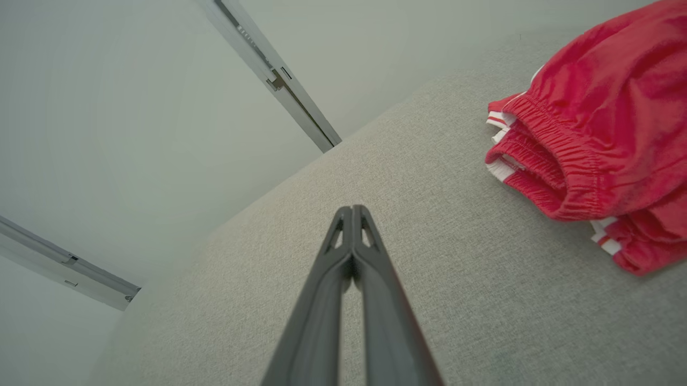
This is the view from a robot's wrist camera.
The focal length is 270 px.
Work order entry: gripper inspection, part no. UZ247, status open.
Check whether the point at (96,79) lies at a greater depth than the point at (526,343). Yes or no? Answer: yes
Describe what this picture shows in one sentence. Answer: A gripper's closed grey fingers point over a grey, fabric-like surface, with a crumpled red garment with white trim on the right and pale panels with metallic strips behind.
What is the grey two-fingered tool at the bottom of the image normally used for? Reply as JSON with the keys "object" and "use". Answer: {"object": "gripper", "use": "grasping and holding objects"}
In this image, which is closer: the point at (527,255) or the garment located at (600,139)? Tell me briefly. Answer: The garment located at (600,139) sits closer.
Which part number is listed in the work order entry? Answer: UZ247
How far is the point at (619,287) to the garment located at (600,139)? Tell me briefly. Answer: 3.5 inches
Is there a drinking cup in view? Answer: No, there is no drinking cup in view.
